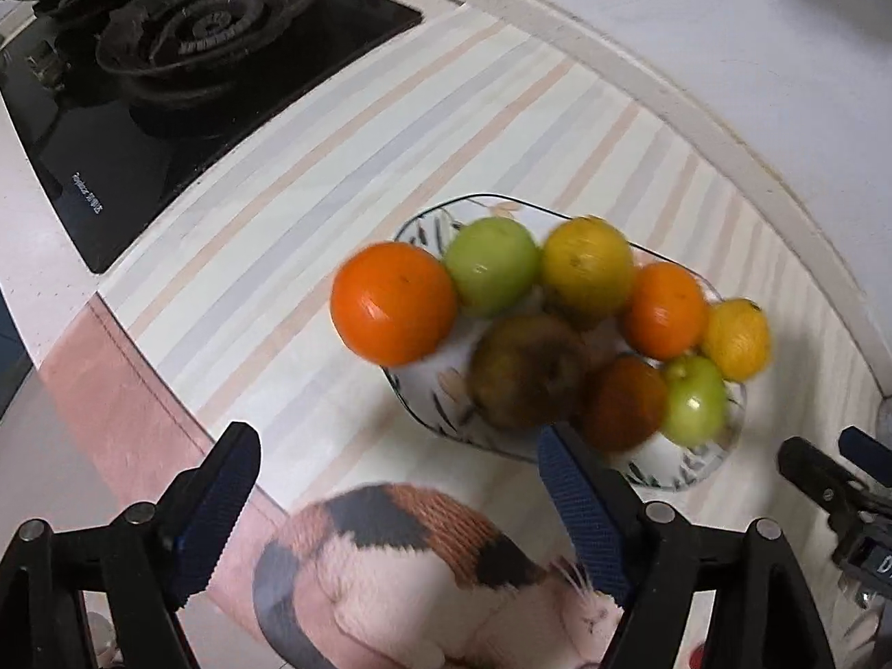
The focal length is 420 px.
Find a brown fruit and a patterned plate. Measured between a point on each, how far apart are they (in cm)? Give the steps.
Brown fruit: at (527, 370), depth ~ 19.3 cm
Patterned plate: at (669, 471), depth ~ 21.8 cm
Gap in the image plane ~ 13.8 cm
Depth gap = 21.8 - 19.3 = 2.5 cm
Distance = sqrt(gap in the image plane**2 + depth gap**2) = sqrt(13.8**2 + 2.5**2) = 14.0 cm
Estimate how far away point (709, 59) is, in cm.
25.3
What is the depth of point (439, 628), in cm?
20.6
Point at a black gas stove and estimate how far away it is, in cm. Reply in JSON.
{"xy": [201, 30], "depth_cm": 33.6}
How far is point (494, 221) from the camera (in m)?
0.225
